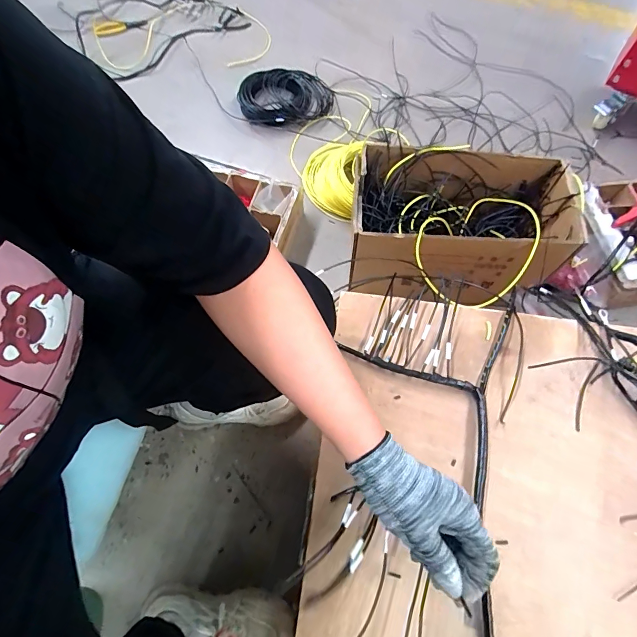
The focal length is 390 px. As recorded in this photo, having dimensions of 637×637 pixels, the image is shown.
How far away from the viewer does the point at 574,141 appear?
105.2 centimetres

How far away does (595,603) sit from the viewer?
412 mm

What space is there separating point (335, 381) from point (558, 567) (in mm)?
347

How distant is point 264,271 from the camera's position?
1.046ft

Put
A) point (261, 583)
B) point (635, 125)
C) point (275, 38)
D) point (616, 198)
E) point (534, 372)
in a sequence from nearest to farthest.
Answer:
point (534, 372)
point (261, 583)
point (616, 198)
point (635, 125)
point (275, 38)

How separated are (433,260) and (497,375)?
281mm

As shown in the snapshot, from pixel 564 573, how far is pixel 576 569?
1.4cm

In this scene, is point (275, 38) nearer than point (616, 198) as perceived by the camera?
No

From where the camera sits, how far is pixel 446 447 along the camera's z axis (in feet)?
1.55

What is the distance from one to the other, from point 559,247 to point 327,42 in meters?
1.12

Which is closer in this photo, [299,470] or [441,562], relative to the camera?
[441,562]

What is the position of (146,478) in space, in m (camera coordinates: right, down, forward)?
(-0.328, 0.305, 0.736)

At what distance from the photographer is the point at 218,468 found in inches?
29.31

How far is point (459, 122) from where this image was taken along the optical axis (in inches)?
43.34

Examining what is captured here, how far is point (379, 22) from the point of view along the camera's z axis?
1.26 meters

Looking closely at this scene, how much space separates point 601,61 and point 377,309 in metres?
1.38

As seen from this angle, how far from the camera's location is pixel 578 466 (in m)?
0.47

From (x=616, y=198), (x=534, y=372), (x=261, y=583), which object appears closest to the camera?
(x=534, y=372)

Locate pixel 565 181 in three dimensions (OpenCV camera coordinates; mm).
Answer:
(472, -261, 736)

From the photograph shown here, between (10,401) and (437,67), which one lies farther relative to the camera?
(437,67)

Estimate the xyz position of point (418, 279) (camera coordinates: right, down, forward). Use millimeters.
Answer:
(167, -64, 641)

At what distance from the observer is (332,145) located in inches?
40.49

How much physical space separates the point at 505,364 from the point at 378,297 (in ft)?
0.63
